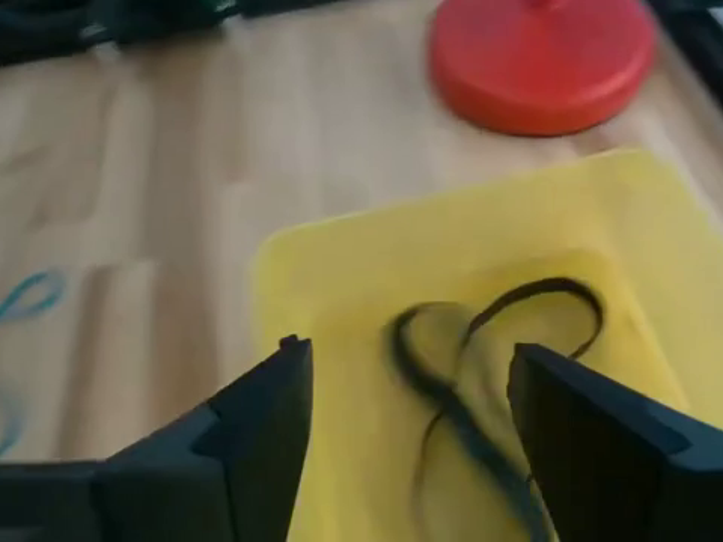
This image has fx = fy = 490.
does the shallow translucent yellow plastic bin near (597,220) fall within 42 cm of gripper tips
yes
